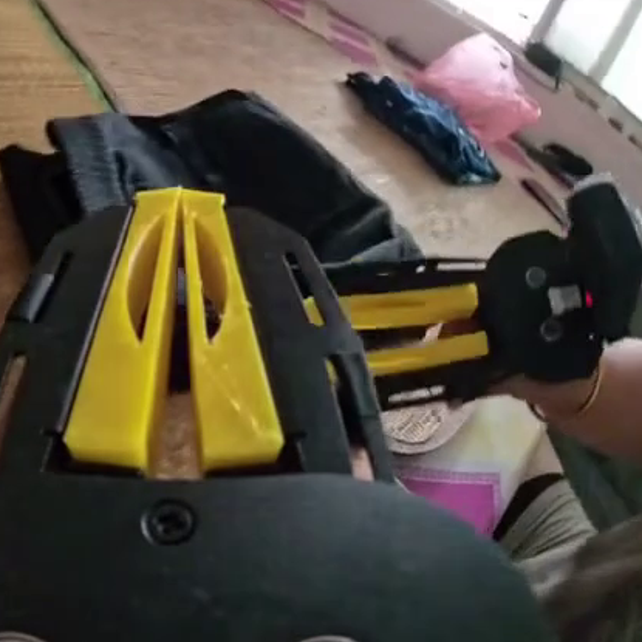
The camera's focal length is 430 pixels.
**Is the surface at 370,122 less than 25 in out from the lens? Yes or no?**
No

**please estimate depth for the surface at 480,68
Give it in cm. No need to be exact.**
Around 177 cm

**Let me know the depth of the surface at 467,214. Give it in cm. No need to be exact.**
Around 124 cm

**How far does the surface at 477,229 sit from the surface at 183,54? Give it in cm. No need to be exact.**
Around 98 cm

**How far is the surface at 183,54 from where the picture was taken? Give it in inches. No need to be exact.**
Around 40 in

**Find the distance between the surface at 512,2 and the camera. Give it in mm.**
Around 2195 mm

